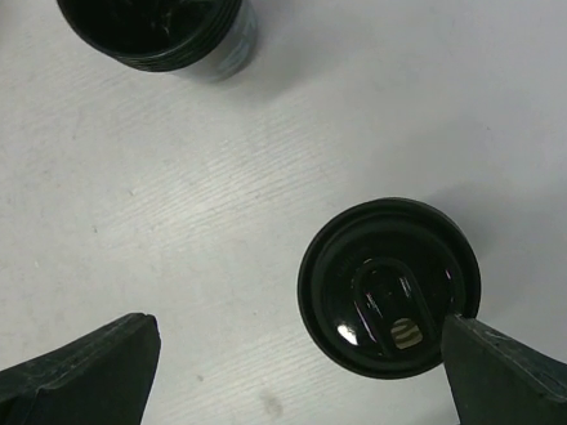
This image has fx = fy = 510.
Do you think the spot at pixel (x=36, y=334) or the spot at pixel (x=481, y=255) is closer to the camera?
The spot at pixel (x=481, y=255) is the nearer one.
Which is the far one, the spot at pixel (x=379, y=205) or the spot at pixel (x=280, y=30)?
That's the spot at pixel (x=280, y=30).
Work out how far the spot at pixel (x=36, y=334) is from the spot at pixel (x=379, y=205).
About 11.5 inches, straight-line.
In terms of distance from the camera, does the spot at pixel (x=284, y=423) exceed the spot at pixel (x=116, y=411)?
Yes
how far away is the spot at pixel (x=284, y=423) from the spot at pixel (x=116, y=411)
10.6 inches or so.
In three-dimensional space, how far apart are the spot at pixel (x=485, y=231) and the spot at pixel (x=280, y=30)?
Somewhere around 7.6 inches.
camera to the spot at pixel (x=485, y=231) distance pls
The depth is 13.0 inches.
